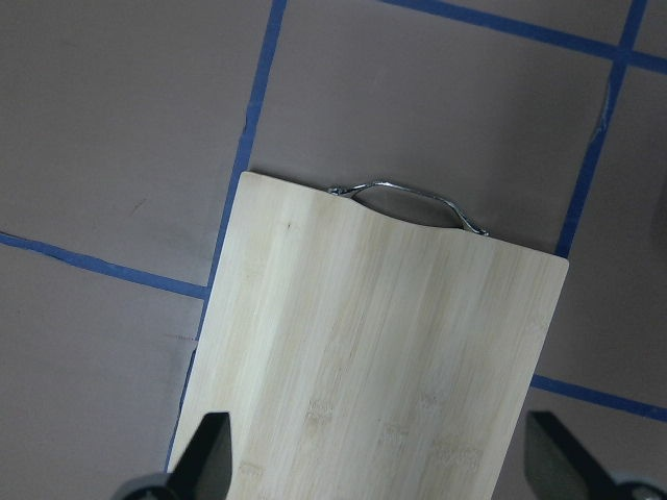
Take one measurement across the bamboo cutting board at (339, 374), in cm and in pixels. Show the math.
Physical size ≈ 23.9 cm
Edges: (202, 329), (513, 432)
Apparent size = sqrt((513 - 202)^2 + (432 - 329)^2) = 328 px
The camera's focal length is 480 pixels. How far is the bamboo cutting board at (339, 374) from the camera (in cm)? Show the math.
Distance = focal length * physical size / apparent size = 480 * 23.9 / 328 = 35.0 cm
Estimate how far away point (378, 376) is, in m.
0.351
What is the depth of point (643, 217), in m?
0.343
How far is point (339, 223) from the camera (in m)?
0.342
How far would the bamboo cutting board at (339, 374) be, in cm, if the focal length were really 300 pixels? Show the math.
Distance = focal length * physical size / apparent size = 300 * 23.9 / 328 = 21.9 cm
